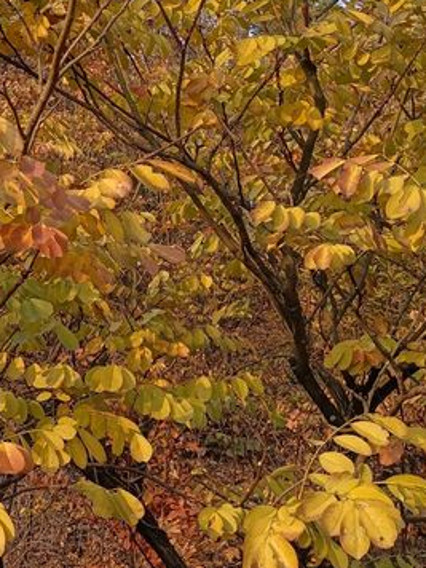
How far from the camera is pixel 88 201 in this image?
4.79ft

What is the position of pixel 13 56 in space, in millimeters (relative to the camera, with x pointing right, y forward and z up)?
(-614, 2708, 700)

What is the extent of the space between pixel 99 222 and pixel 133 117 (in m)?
1.04

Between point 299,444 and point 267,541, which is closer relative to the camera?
point 267,541

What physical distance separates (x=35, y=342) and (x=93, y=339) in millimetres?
270

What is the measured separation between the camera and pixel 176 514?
5.04m

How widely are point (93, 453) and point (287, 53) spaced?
1438 mm

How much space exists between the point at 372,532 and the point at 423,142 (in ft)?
5.66

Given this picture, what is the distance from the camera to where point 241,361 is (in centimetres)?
560

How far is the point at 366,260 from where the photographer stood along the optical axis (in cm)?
310

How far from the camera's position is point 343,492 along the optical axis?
1.52 m

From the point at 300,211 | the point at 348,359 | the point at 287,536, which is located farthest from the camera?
the point at 348,359

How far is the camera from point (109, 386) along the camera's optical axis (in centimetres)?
211

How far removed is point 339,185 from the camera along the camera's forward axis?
1.76 metres

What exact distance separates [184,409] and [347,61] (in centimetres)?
113

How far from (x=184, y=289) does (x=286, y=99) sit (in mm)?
912

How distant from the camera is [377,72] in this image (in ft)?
10.0

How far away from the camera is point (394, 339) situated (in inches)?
122

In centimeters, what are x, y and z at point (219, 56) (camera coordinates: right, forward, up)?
(2, 284, 72)

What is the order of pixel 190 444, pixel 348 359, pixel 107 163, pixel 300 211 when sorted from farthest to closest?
pixel 190 444, pixel 107 163, pixel 348 359, pixel 300 211

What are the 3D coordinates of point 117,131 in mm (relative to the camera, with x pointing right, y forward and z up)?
(-301, 2799, 479)

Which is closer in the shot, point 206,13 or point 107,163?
point 206,13

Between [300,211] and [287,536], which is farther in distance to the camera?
[300,211]
